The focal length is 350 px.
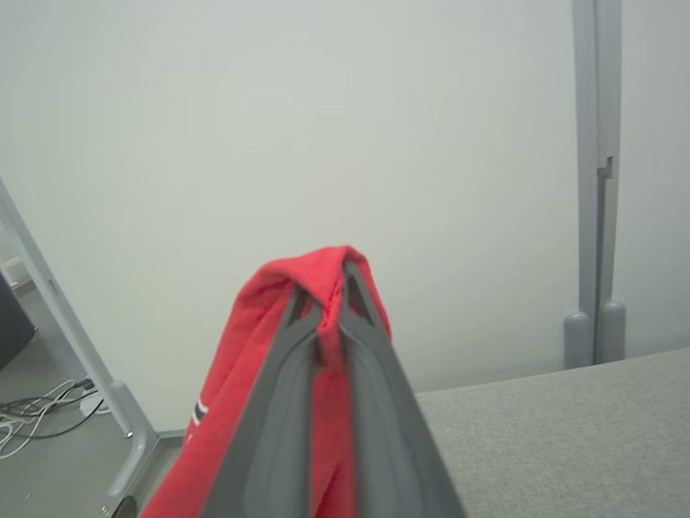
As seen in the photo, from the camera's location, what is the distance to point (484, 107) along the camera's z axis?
51.4 cm

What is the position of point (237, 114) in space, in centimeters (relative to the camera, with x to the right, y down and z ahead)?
(-16.8, -22.6, 54.1)

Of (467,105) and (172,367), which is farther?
(172,367)

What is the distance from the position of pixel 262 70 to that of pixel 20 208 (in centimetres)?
55.0

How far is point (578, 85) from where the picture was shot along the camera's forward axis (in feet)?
1.611

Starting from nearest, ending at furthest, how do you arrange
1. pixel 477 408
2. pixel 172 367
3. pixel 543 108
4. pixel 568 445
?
pixel 568 445 → pixel 477 408 → pixel 543 108 → pixel 172 367

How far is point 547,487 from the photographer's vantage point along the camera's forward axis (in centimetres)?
27.7

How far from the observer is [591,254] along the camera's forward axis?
0.596m

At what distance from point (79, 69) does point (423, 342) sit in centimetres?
75.2

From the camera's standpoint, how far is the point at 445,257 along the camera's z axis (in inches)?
24.05

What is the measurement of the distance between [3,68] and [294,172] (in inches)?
20.20

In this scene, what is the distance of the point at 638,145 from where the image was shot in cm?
52.7

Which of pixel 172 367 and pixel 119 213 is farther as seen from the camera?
pixel 172 367

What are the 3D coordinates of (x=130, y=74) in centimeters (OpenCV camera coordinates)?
(-33.6, -28.9, 52.7)

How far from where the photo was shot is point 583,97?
1.630 feet

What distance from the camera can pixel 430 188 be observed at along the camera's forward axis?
1.857ft

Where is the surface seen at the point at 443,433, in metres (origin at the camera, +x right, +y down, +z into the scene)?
(0.096, 0.171, 0.350)

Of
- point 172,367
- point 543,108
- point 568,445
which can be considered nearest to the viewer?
point 568,445

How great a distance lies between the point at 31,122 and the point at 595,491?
2.913ft

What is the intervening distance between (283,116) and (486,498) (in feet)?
1.727

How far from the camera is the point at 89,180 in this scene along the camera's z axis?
0.606m

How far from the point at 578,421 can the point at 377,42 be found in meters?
0.510

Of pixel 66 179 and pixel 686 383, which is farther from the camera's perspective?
pixel 66 179
